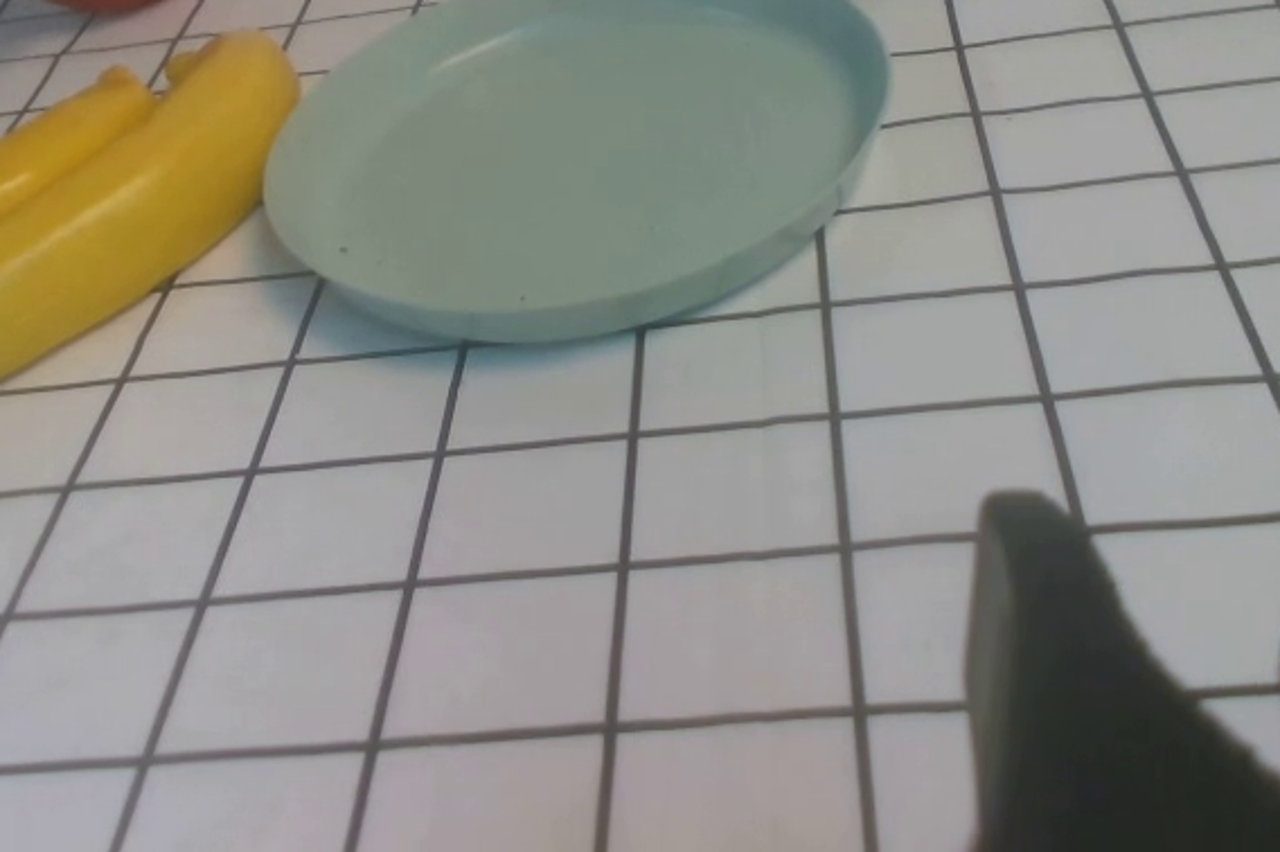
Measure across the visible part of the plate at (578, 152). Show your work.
True size ~ 18.9 cm
Edge pixels: (268, 213), (887, 89)
Apparent size = sqrt((887 - 268)**2 + (213 - 89)**2) = 631 px
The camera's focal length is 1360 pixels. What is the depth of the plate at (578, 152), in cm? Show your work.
Distance = focal length * true size / apparent size = 1360 * 18.9 / 631 = 40.7 cm
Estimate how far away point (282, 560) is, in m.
0.327
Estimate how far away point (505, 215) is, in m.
0.415
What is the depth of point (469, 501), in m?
0.331
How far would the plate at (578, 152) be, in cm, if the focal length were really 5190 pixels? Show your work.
Distance = focal length * true size / apparent size = 5190 * 18.9 / 631 = 155.5 cm
